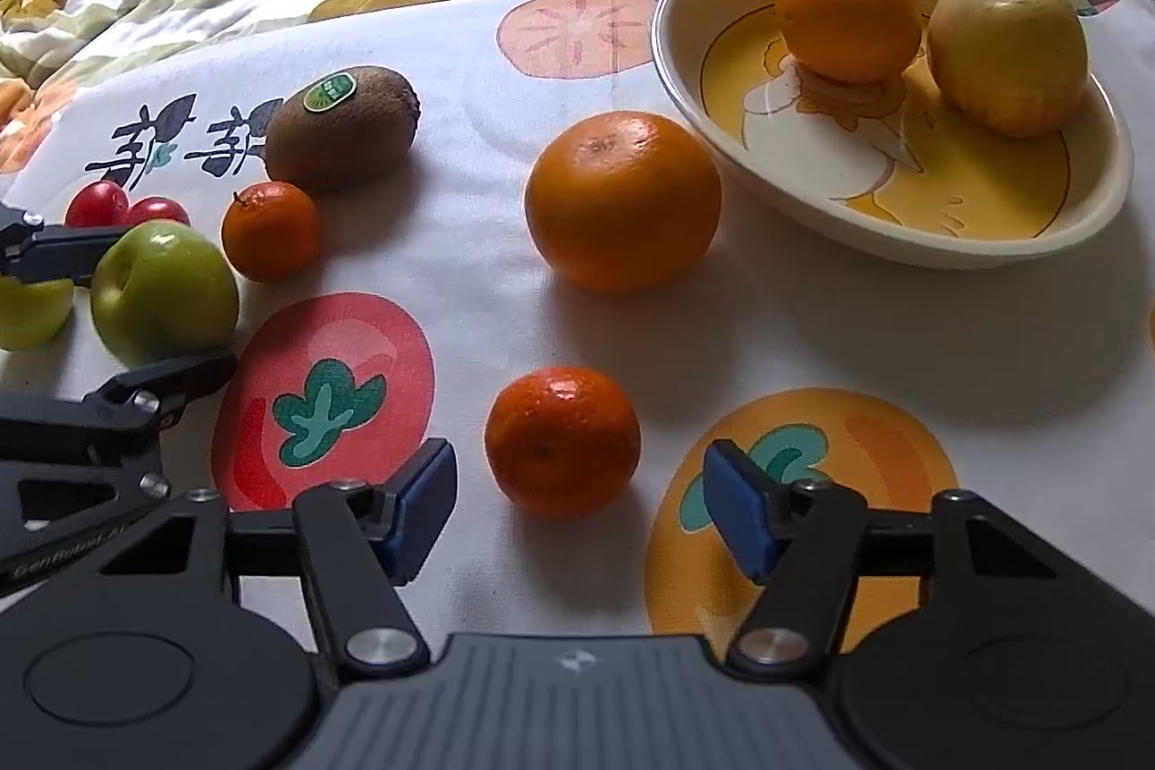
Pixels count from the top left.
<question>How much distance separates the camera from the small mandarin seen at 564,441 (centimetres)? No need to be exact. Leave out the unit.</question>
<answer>14</answer>
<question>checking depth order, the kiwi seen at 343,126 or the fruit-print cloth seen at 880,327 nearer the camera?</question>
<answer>fruit-print cloth</answer>
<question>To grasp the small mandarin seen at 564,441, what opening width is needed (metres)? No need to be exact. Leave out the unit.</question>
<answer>0.03</answer>
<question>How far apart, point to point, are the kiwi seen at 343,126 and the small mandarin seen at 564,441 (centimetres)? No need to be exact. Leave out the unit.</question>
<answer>15</answer>
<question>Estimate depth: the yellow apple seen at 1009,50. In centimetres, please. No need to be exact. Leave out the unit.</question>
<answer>20</answer>
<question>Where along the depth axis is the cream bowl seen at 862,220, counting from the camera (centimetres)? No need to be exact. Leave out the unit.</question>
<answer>17</answer>
